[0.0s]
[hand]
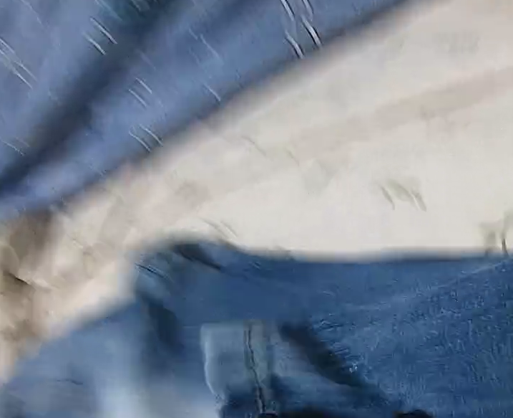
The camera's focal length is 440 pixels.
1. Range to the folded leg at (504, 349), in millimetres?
About 93 millimetres.
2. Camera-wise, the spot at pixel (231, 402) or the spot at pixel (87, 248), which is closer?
The spot at pixel (231, 402).
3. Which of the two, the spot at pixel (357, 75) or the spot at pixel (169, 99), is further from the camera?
The spot at pixel (169, 99).
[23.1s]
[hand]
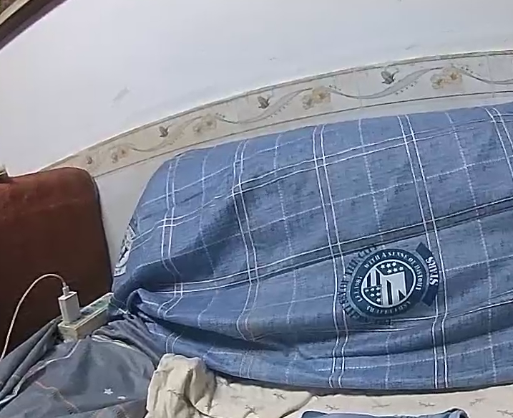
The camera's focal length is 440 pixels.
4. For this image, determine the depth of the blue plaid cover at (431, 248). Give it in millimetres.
About 647 millimetres.
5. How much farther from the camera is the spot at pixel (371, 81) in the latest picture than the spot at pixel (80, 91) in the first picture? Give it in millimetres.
568 millimetres.
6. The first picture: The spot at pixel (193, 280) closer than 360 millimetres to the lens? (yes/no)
Yes.
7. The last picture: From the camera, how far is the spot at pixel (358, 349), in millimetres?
About 638 millimetres.
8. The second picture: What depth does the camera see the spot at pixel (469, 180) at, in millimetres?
About 640 millimetres.
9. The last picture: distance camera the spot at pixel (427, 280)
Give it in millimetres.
About 625 millimetres.
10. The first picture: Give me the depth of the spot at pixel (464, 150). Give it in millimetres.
About 172 millimetres.
